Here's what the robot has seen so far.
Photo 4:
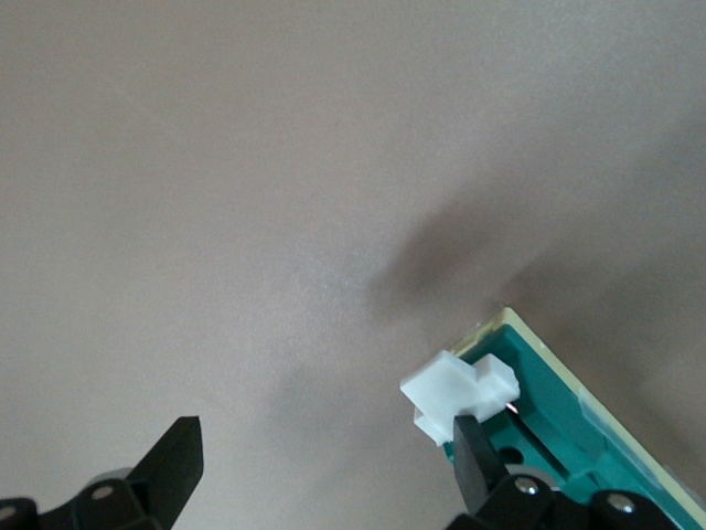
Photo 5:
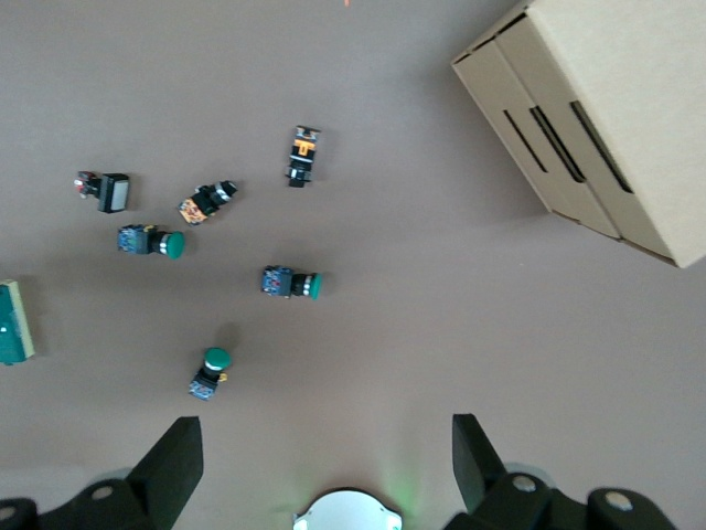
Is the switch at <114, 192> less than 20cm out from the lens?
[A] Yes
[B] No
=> B
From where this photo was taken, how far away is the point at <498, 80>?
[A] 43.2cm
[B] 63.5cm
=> A
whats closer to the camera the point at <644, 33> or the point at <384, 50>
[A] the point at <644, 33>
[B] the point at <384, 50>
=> A
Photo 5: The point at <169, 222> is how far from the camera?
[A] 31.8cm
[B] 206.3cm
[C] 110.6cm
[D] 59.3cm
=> D
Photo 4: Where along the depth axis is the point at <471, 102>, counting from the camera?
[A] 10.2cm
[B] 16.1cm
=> B
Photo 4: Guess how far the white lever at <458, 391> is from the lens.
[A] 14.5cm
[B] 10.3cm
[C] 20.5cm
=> A
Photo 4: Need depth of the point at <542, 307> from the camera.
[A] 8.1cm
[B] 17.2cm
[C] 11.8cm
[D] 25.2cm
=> B
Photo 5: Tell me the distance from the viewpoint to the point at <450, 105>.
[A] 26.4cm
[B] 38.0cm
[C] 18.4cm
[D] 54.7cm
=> D
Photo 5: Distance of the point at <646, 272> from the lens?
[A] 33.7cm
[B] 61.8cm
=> B
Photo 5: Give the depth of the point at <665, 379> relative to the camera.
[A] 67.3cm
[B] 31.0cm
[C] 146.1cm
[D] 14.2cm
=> A
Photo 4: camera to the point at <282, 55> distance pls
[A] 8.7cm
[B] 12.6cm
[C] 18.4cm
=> C
